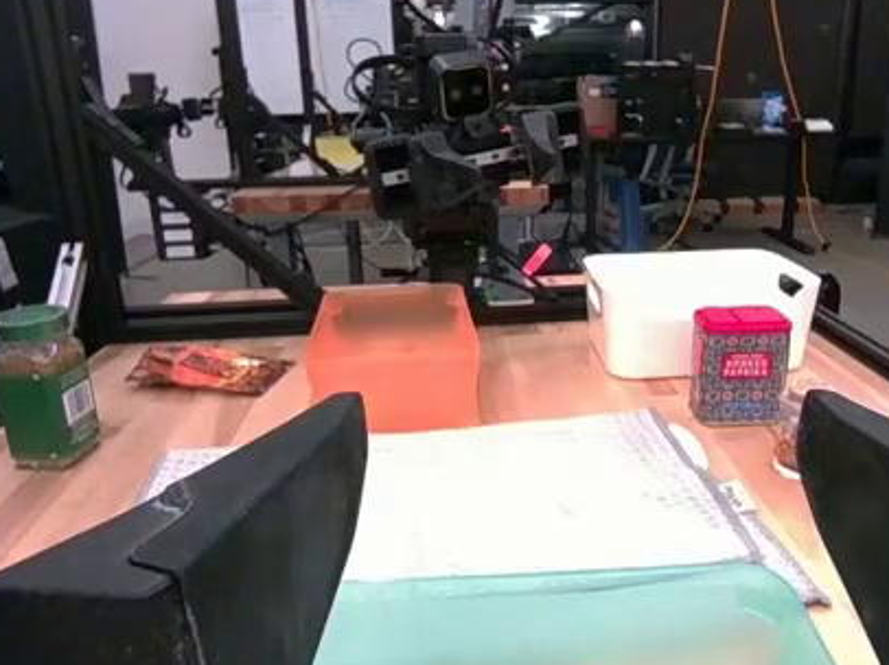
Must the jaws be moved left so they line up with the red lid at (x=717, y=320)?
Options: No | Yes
No
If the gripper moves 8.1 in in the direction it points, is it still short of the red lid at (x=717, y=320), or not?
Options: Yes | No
Yes
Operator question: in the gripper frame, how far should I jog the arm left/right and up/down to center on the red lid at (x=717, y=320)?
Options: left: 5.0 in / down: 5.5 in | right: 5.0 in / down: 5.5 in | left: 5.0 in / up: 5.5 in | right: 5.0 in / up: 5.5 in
right: 5.0 in / down: 5.5 in
